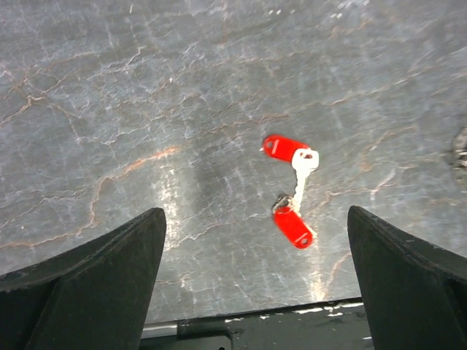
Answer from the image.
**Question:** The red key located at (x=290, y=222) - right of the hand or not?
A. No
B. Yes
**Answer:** B. Yes

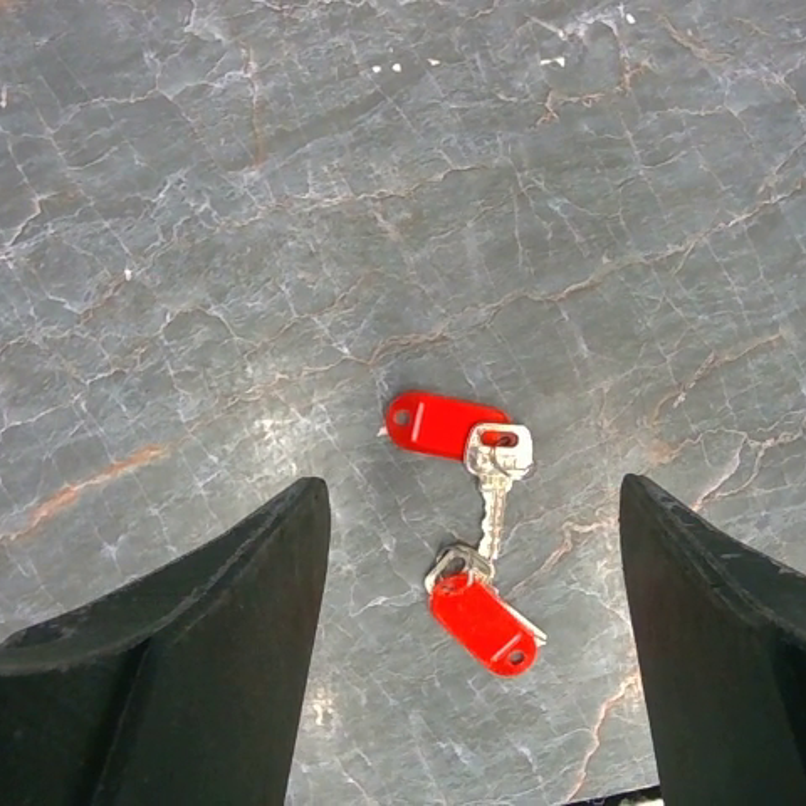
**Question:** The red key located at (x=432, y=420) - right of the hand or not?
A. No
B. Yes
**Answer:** A. No

